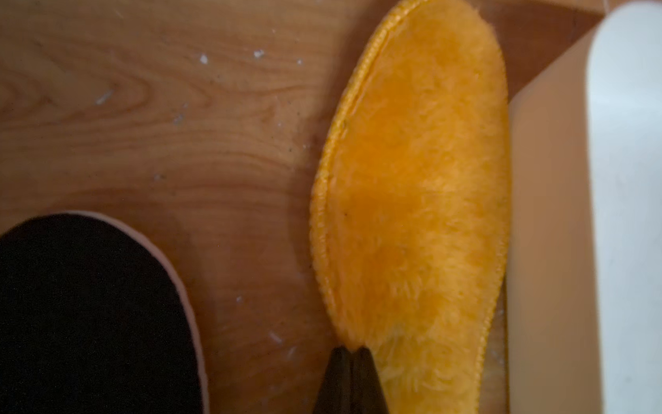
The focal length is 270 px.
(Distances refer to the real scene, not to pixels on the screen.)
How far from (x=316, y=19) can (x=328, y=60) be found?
0.049 ft

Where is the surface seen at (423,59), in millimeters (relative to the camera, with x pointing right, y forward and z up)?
(36, 102, 54)

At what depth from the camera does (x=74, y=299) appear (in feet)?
0.26

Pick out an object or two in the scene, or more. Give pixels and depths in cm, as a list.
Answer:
- amber fleece insole (411,186): 9.7 cm
- black insole (66,329): 7.8 cm

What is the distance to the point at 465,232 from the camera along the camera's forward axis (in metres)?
0.10

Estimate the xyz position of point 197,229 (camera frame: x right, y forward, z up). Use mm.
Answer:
(-44, 91, -7)

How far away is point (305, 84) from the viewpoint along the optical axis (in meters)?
0.10

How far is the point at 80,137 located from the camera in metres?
0.09

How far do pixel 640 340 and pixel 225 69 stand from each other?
0.21 metres

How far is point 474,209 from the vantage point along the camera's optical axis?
0.10 metres

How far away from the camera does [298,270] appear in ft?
0.31

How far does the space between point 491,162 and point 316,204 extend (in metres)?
0.07

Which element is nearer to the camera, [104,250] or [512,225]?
[104,250]

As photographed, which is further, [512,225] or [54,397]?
[512,225]

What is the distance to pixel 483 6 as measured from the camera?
0.371 ft

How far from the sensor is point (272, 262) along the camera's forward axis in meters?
0.09

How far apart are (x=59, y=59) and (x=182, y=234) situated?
0.06 meters
